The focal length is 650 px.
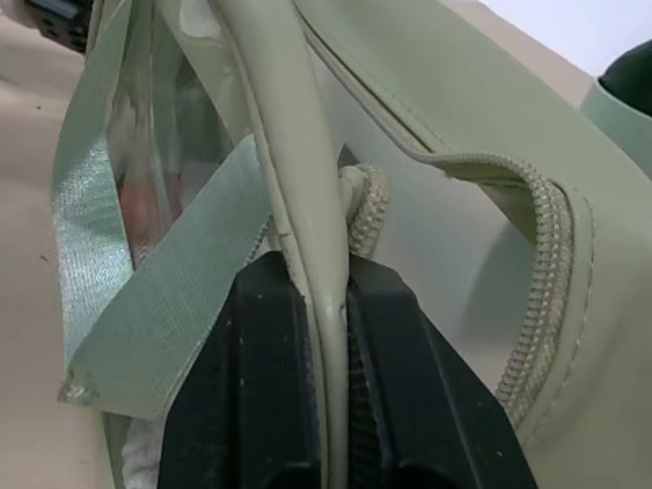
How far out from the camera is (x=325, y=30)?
0.484 ft

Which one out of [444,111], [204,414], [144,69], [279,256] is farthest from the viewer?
[144,69]

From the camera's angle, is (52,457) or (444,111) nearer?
(444,111)

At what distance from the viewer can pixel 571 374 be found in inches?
3.51

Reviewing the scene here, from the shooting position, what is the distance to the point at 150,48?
0.588 ft

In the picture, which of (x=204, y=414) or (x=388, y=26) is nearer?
(x=204, y=414)

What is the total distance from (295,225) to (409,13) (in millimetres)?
79

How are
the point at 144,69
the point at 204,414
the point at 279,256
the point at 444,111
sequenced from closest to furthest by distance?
1. the point at 204,414
2. the point at 279,256
3. the point at 444,111
4. the point at 144,69

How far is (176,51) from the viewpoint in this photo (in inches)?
6.56

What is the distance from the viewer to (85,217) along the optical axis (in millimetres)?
213

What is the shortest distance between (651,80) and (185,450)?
1.227 ft

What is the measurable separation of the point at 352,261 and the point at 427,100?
1.94 inches

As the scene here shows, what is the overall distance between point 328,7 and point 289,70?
5.6cm

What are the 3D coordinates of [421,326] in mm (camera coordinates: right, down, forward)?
(10, 9, 74)

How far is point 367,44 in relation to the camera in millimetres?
140

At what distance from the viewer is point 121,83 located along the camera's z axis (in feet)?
0.632

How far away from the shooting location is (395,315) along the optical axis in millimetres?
75

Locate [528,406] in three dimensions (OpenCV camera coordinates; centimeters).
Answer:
(2.5, 2.0, 8.7)

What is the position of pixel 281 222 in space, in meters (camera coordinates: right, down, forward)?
(-0.006, -0.003, 0.086)

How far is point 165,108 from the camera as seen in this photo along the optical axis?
191 mm

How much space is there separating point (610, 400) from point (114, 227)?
15.8cm

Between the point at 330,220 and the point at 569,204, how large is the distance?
0.032 m
